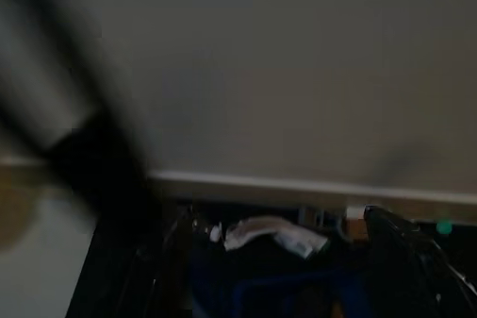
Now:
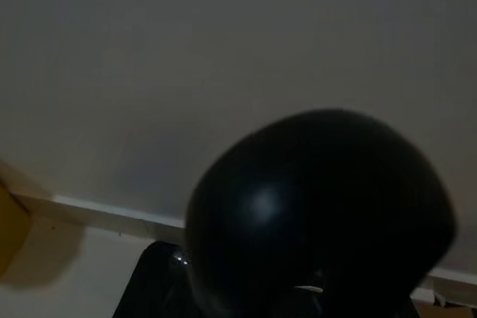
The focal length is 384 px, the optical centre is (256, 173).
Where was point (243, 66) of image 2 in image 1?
[174, 0]
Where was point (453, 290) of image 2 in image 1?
[398, 206]
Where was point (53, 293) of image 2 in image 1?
[17, 255]
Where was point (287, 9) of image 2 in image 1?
out of view
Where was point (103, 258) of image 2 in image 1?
[63, 215]
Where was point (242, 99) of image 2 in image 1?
[178, 36]
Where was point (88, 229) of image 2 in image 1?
[43, 189]
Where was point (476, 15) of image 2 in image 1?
out of view
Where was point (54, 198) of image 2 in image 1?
[1, 161]
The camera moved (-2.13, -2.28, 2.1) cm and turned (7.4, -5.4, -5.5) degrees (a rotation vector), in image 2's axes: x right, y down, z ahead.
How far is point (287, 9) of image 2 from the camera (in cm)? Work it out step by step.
Match in image 1: out of view, so can't triangulate
Depth ≈ 38.8 cm
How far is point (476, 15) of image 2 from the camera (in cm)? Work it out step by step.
Match in image 1: out of view, so can't triangulate
Depth ≈ 35.1 cm
